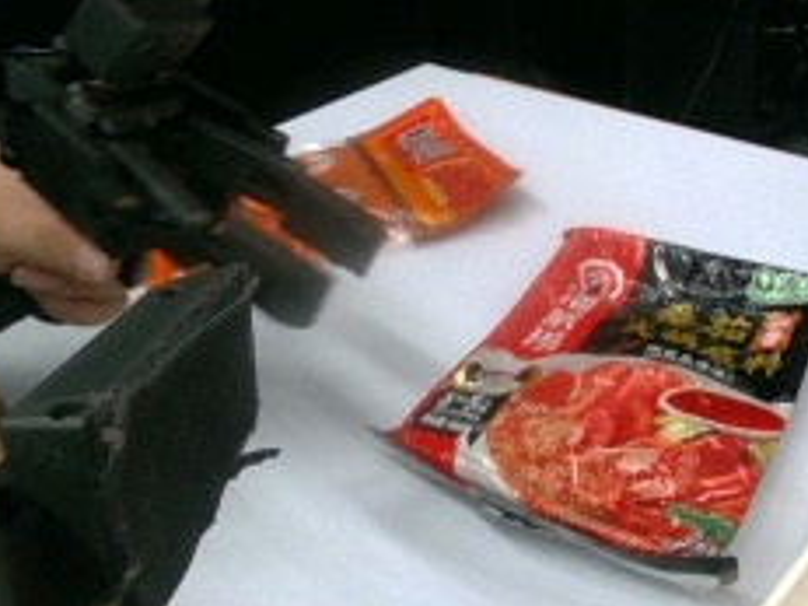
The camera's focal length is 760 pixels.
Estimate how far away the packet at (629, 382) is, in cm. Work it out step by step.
Physical span: about 13.6 cm
Edges: (494, 329), (774, 440)
Span in the image = sqrt((774 - 494)^2 + (440 - 329)^2) = 301 px
Distance = focal length * physical span / span in the image = 760 * 13.6 / 301 = 34.3 cm
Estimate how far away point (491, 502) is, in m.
0.293
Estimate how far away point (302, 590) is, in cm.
30.0
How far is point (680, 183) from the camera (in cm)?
53.8
